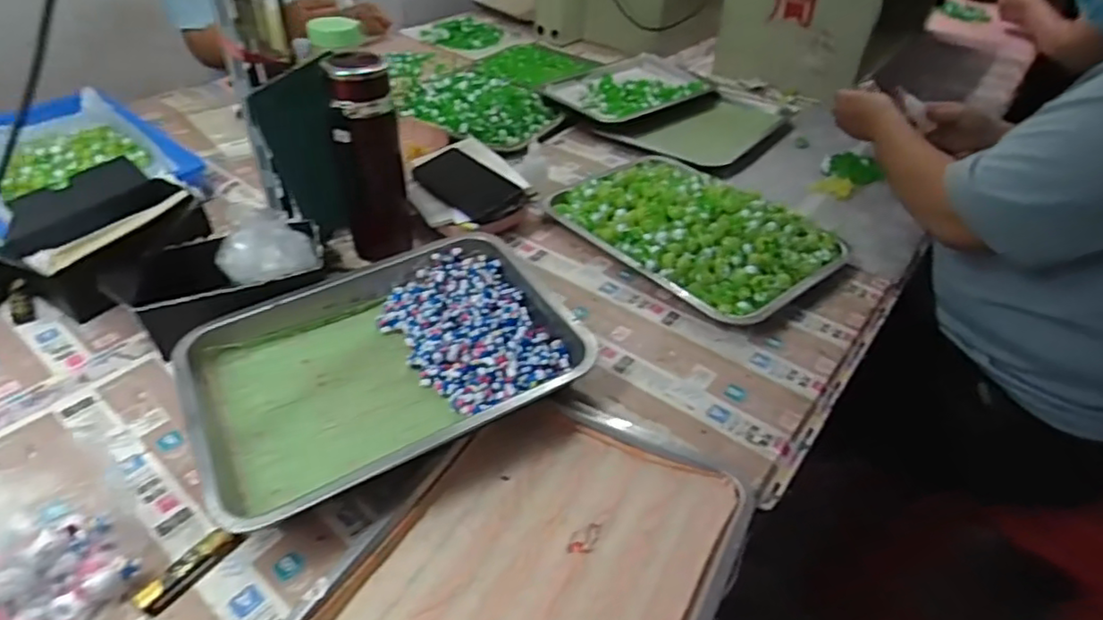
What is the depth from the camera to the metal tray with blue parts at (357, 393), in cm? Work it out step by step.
Opposite edges: (204, 503), (585, 326)
Physical size across the line of sight ≈ 42.0 cm
Apparent size = √((585 − 204)² + (503 − 326)²) = 420 px
Focal length ≈ 630 px
Depth = focal length × physical size / apparent size = 630 × 42.0 / 420 = 63.0 cm
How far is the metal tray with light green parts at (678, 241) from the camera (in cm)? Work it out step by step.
Opposite edges: (545, 205), (848, 260)
Physical size across the line of sight ≈ 39.5 cm
Apparent size = √((848 − 545)² + (260 − 205)²) = 308 px
Depth = focal length × physical size / apparent size = 630 × 39.5 / 308 = 80.8 cm
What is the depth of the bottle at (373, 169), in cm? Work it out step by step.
Opposite edges: (352, 50), (381, 260)
Physical size across the line of sight ≈ 24.0 cm
Apparent size = √((381 − 352)² + (260 − 50)²) = 212 px
Depth = focal length × physical size / apparent size = 630 × 24.0 / 212 = 71.3 cm
